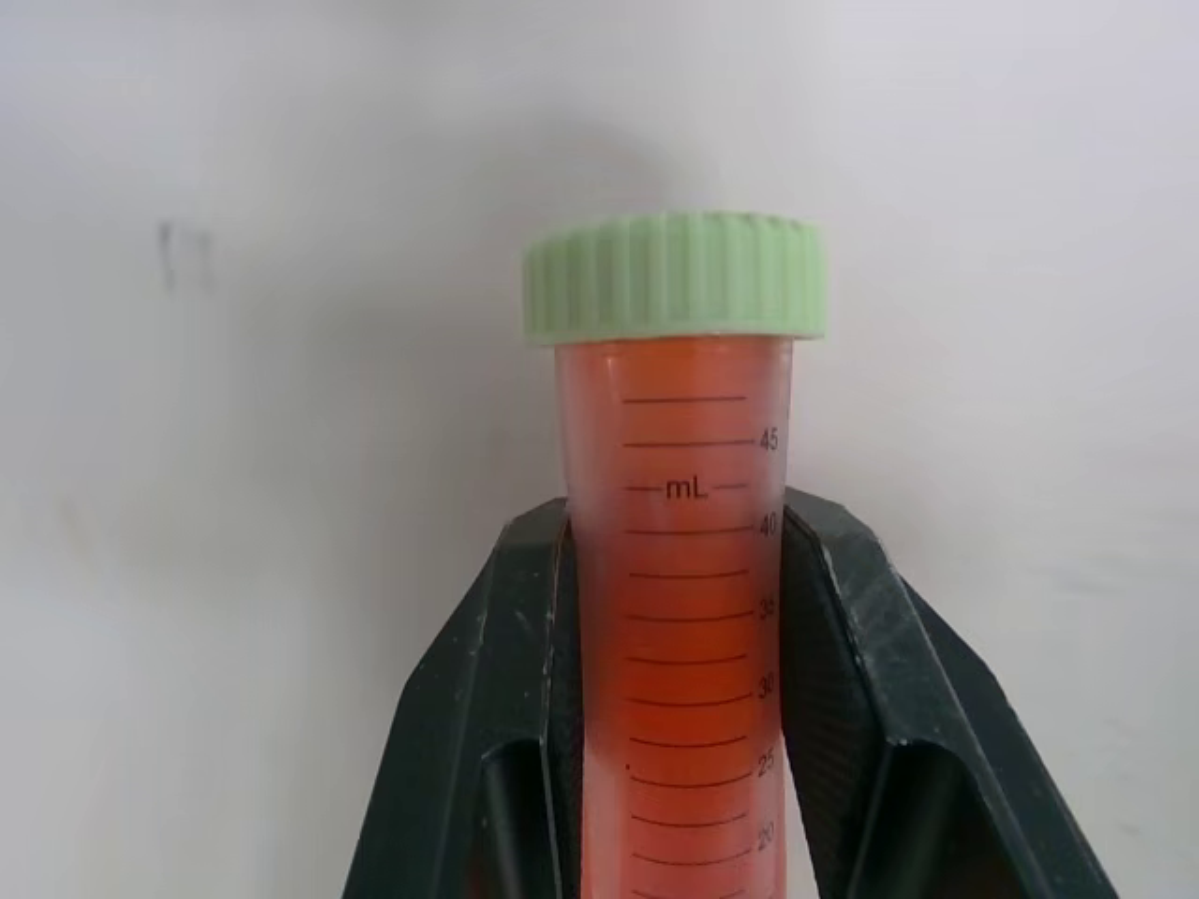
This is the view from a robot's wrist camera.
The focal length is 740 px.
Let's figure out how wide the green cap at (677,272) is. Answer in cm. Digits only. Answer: 1.1
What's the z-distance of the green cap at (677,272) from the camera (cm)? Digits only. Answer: 7.1
